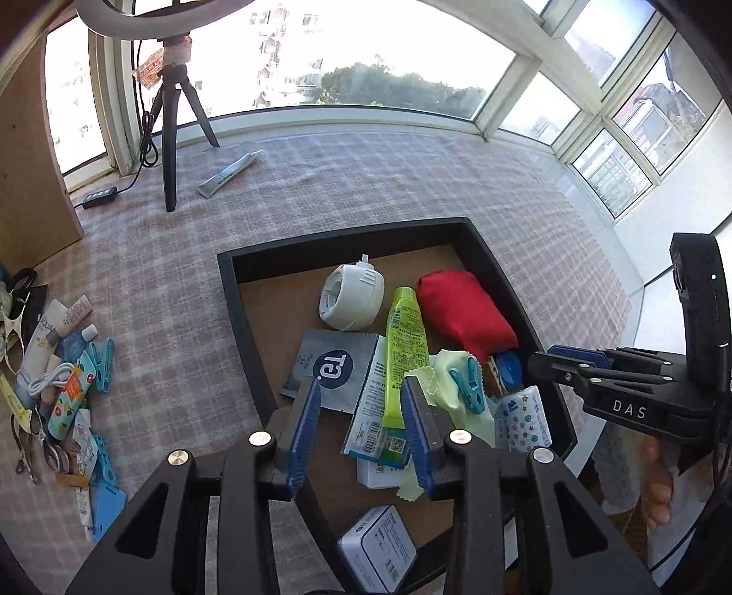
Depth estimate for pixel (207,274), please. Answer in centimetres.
approximately 27.0 centimetres
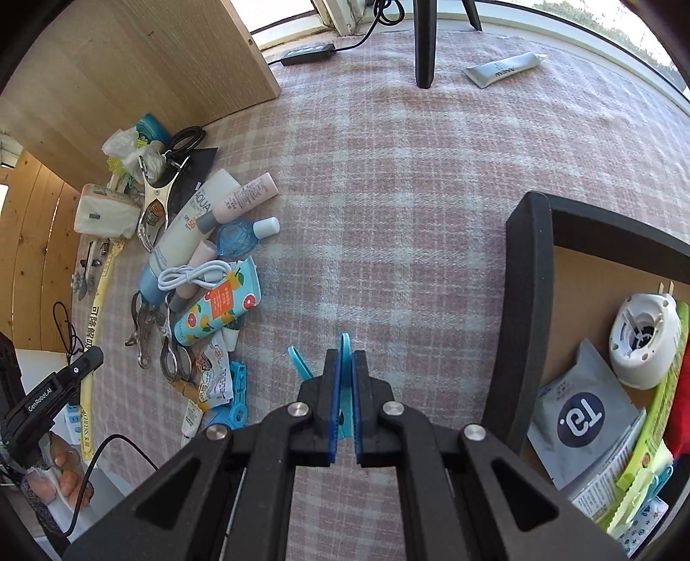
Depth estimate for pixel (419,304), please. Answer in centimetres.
approximately 16.2 centimetres
